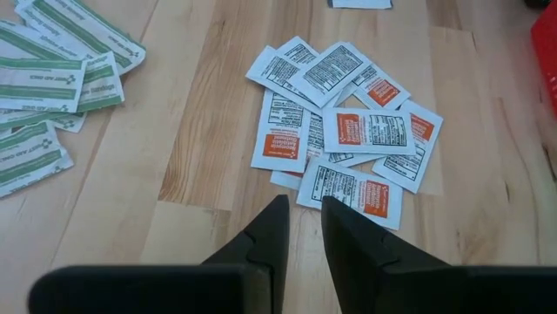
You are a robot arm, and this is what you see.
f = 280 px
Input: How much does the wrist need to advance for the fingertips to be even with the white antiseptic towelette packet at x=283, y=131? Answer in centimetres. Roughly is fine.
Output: 8 cm
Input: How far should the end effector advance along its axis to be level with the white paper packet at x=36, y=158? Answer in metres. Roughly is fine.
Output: 0.06 m
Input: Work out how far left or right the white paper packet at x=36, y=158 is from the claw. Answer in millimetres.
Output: 151 mm to the left
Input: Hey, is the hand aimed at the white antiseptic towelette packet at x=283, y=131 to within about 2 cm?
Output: Yes
